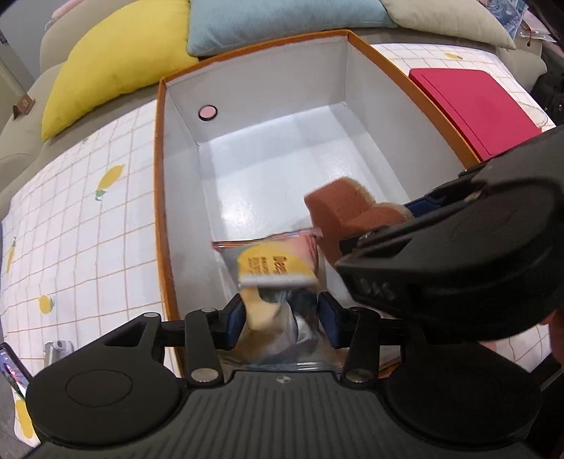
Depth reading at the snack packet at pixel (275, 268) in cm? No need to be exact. The picture puts the snack packet at pixel (275, 268) at a depth of 13cm.
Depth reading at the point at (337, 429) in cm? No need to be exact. The picture puts the point at (337, 429) at a depth of 4cm.
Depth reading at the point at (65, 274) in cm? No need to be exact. The picture puts the point at (65, 274) at a depth of 27cm.
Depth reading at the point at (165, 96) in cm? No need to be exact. The picture puts the point at (165, 96) at a depth of 22cm.
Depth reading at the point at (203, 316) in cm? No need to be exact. The picture puts the point at (203, 316) at a depth of 9cm.
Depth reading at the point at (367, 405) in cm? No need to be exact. The picture puts the point at (367, 405) at a depth of 5cm.
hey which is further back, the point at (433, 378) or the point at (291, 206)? Between the point at (433, 378) and the point at (291, 206), the more distant from the lens is the point at (291, 206).
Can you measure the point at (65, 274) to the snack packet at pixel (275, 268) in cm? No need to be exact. A string stretched from the point at (65, 274) to the snack packet at pixel (275, 268) would measure 34cm.
